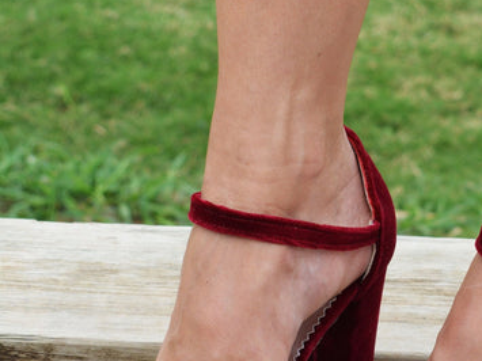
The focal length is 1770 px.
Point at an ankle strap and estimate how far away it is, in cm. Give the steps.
Position in the image: (280, 228)
Endpoints: (189, 213), (376, 242)
Apparent size = sqrt((376 - 189)^2 + (242 - 213)^2) = 189 px
Physical size: about 8.0 cm
Distance from the camera = focal length * physical size / apparent size = 1770 * 8.0 / 189 = 74.9 cm
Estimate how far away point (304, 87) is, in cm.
74.8
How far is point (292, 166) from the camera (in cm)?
75.5
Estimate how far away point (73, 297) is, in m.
0.889
